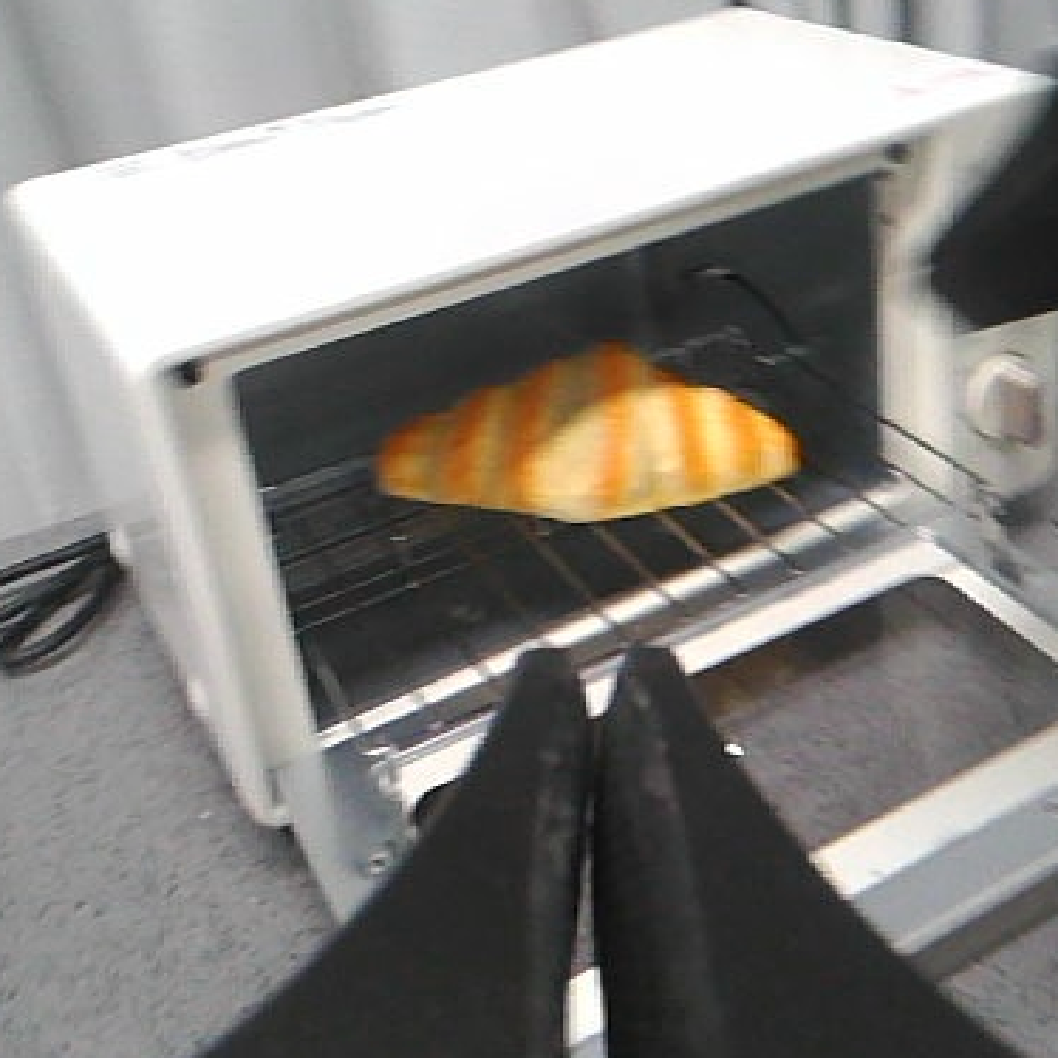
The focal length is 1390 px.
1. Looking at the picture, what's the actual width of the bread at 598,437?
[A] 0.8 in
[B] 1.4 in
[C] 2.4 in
[C]
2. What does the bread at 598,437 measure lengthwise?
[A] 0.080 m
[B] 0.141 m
[B]
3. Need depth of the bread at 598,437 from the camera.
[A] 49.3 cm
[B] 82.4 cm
[A]
